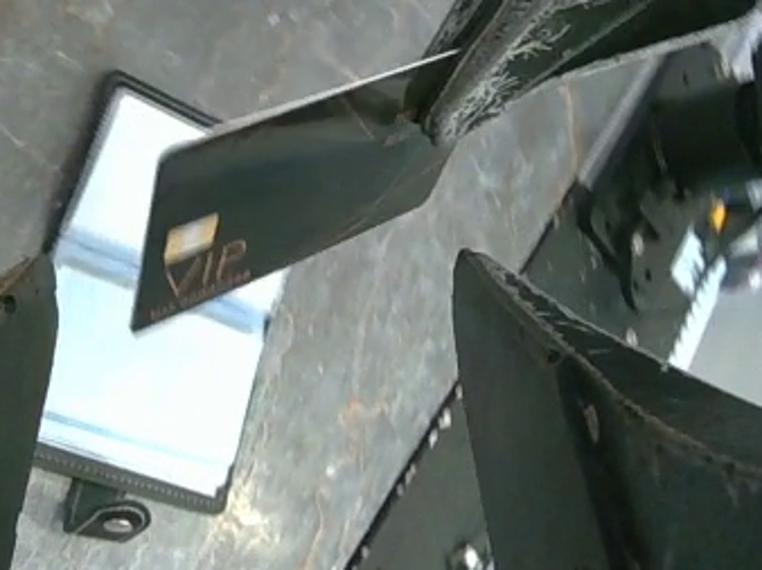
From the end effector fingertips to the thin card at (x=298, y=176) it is 2.9 cm.
